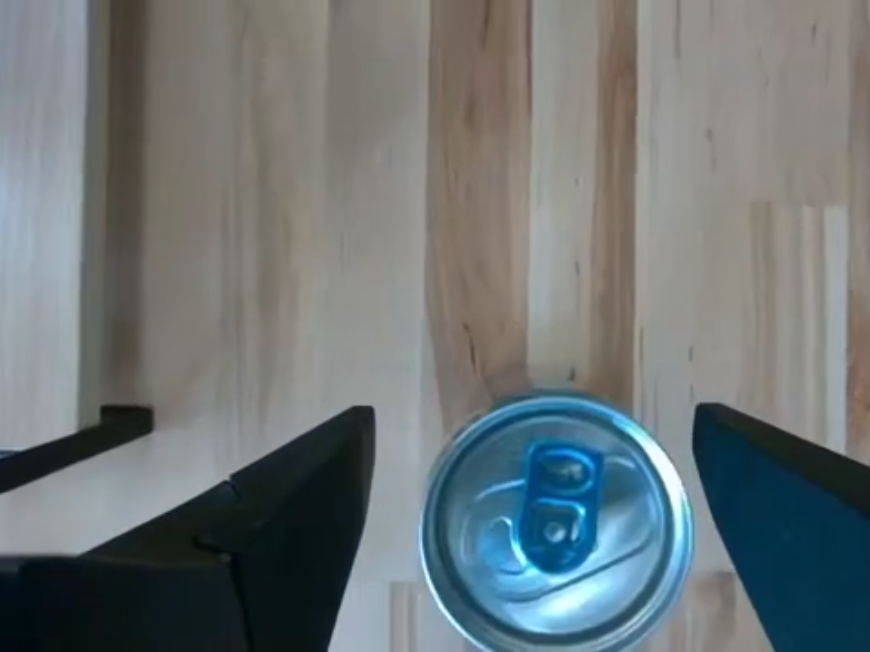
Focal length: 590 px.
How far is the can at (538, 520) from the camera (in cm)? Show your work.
Actual size ≈ 8.0 cm
Edge pixels: (421, 523), (691, 518)
Apparent size = √((691 - 421)² + (523 - 518)²) = 270 px
Depth = focal length × actual size / apparent size = 590 × 8.0 / 270 = 17.5 cm
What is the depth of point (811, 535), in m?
0.07
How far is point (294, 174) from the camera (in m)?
0.25
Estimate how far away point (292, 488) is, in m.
0.07
